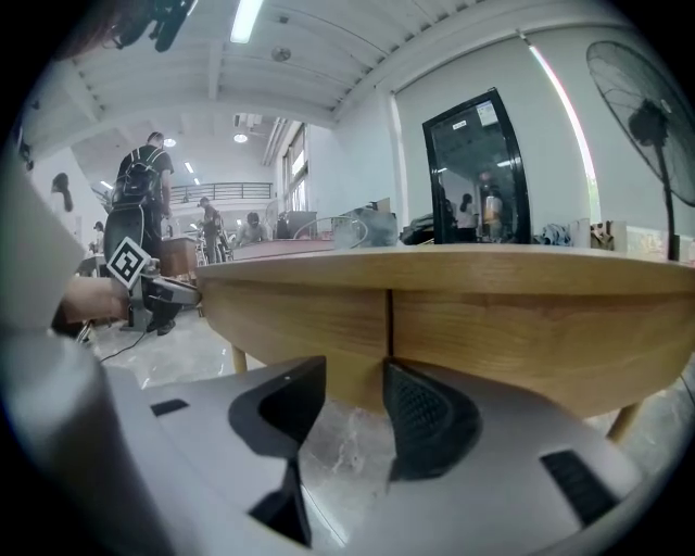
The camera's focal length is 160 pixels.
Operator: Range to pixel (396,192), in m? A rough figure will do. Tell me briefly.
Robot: The range from the camera to pixel (396,192) is 1.7 meters.
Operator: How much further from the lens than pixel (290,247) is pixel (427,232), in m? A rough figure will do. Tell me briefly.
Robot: Seen from the camera, pixel (427,232) lies further off than pixel (290,247) by about 0.8 meters.
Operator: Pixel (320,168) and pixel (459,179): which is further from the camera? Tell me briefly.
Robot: Of pixel (320,168) and pixel (459,179), the more remote from the camera is pixel (320,168).
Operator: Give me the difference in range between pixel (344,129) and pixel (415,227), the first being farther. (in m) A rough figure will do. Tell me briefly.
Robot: The additional distance from the camera to pixel (344,129), beyond pixel (415,227), is 0.9 meters.
